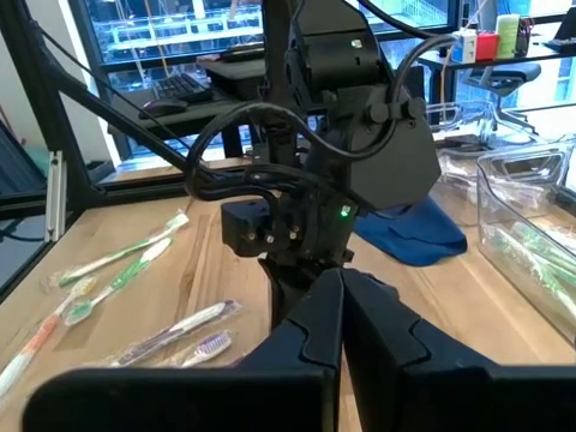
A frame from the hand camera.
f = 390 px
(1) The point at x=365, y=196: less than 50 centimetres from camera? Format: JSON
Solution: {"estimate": true}
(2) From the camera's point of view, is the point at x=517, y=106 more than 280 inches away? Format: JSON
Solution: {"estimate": false}
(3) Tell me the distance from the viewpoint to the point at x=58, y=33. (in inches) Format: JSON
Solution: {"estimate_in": 119.1}
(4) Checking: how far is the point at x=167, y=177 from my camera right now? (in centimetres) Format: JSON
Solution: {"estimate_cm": 73.1}
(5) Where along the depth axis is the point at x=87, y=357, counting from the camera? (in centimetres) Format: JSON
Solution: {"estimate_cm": 37.4}
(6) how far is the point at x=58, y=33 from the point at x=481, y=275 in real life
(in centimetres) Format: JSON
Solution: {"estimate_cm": 356.9}
